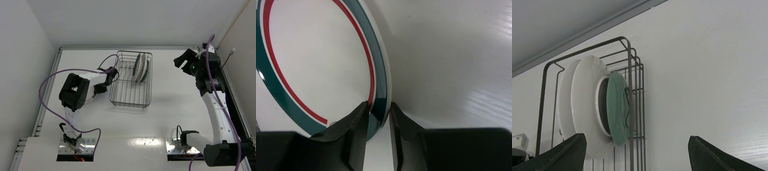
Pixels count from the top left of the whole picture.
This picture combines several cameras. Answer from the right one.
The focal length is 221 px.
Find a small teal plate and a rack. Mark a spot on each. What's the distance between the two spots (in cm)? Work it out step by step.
Small teal plate: at (619, 109), depth ≈ 39.8 cm
Rack: at (637, 137), depth ≈ 47.8 cm
Difference across the image ≈ 6.8 cm
Depth difference = 47.8 - 39.8 = 8.0 cm
Straight-line distance = √(difference across the image² + depth difference²) = √(6.8² + 8.0²) = 10.5 cm
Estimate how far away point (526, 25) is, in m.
0.663
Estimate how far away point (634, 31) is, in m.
0.574
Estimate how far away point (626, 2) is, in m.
0.604
